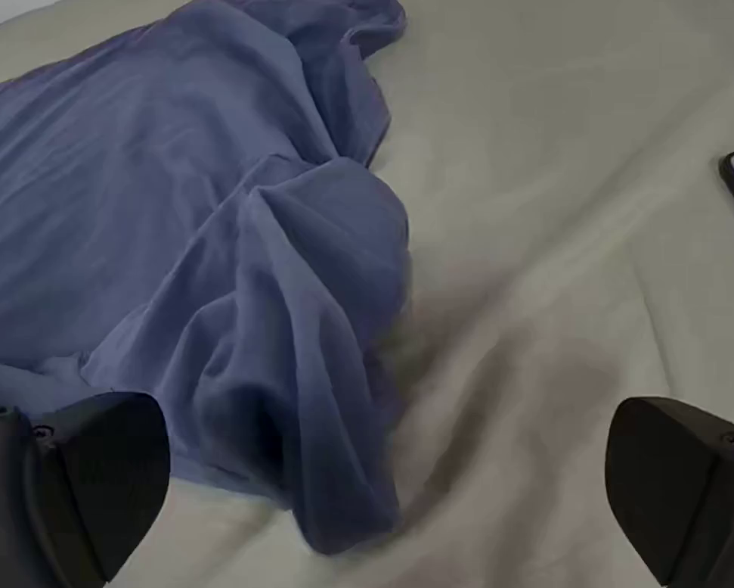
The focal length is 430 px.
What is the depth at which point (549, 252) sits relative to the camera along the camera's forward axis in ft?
0.645

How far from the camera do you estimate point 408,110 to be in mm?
262

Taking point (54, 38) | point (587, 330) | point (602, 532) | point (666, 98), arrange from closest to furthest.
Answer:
point (602, 532) → point (587, 330) → point (666, 98) → point (54, 38)

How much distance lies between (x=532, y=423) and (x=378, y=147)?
0.573 feet

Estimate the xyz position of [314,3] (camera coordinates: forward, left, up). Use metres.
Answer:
(0.305, 0.049, 0.243)

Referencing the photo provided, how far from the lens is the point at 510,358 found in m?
0.176

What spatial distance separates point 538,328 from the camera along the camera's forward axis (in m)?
0.180

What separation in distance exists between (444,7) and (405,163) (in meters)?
0.223

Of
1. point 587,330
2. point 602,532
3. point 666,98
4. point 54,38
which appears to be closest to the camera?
point 602,532

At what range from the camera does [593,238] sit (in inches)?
7.71

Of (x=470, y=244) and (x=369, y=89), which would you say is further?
(x=369, y=89)

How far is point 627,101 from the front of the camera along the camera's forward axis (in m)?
0.238

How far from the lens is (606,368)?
0.545ft

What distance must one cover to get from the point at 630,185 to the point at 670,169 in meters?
0.036

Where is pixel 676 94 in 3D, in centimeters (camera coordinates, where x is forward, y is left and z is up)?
(23.3, -22.8, 13.3)

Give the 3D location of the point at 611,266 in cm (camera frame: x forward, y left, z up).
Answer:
(18.8, -11.8, 0.9)

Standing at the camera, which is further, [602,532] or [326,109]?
[326,109]

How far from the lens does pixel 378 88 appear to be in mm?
269

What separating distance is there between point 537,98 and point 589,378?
18.9 cm

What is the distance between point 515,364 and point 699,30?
378mm

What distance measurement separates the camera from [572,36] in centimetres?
28.5

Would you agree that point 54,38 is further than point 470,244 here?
Yes

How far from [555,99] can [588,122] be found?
0.099 feet
